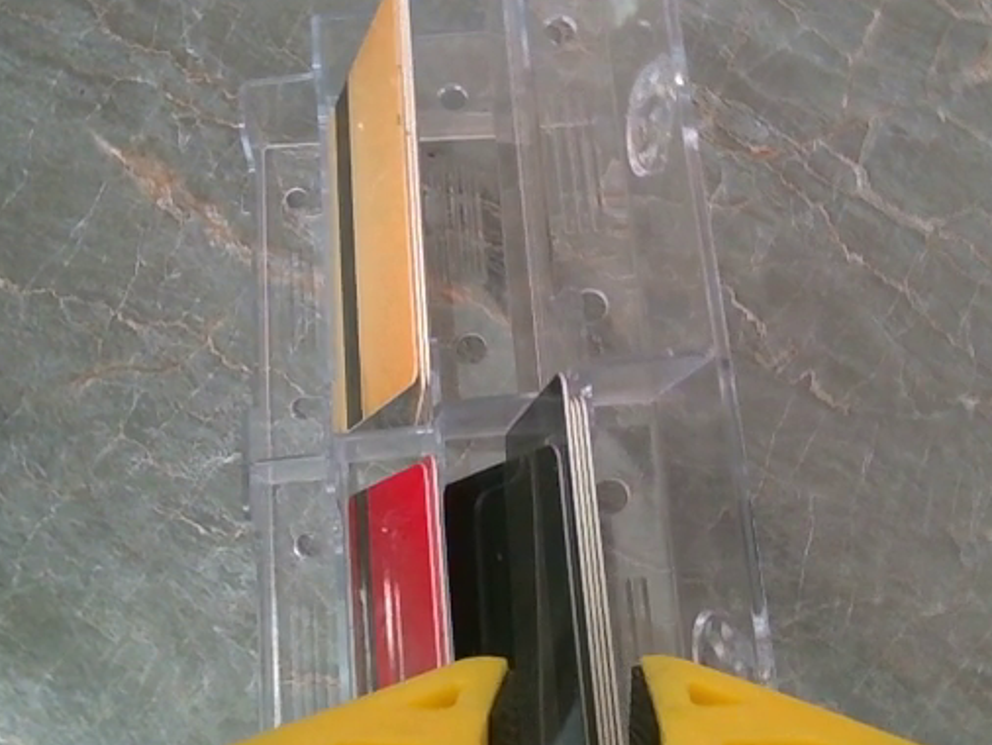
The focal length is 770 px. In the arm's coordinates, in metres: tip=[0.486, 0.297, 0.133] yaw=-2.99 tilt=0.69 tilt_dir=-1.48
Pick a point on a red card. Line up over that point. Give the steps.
Red card: at (400, 567)
Where the gripper would land: (570, 678)
Gap right in the picture ~ -0.031 m
Gap up in the picture ~ 0.016 m
Picture right, in the arm's axes = (cos(yaw), sin(yaw)) = (cos(-2.99), sin(-2.99)) = (-0.989, -0.151)
Picture up, in the arm's axes = (-sin(yaw), cos(yaw)) = (0.151, -0.989)
Move = gap right * picture right + gap up * picture up = -0.031 * (-0.989, -0.151) + 0.016 * (0.151, -0.989) = (0.033, -0.011) m
Goal = tip + move = (0.486, 0.297) + (0.033, -0.011) = (0.519, 0.286) m
Length of the move = sqrt(0.033**2 + (-0.011)**2) = 0.035 m
Lined up to begin with (within 0.02 m)? 0.035 >= 0.02, so no
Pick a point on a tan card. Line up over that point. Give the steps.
Tan card: at (385, 234)
Where the gripper would land: (570, 678)
Gap right in the picture ~ -0.036 m
Gap up in the picture ~ 0.082 m
Picture right, in the arm's axes = (cos(yaw), sin(yaw)) = (cos(-2.99), sin(-2.99)) = (-0.989, -0.151)
Picture up, in the arm's axes = (-sin(yaw), cos(yaw)) = (0.151, -0.989)
Move = gap right * picture right + gap up * picture up = -0.036 * (-0.989, -0.151) + 0.082 * (0.151, -0.989) = (0.048, -0.076) m
Goal = tip + move = (0.486, 0.297) + (0.048, -0.076) = (0.534, 0.221) m
Length of the move = sqrt(0.048**2 + (-0.076)**2) = 0.090 m
Lined up to begin with (within 0.02 m)? 0.090 >= 0.02, so no
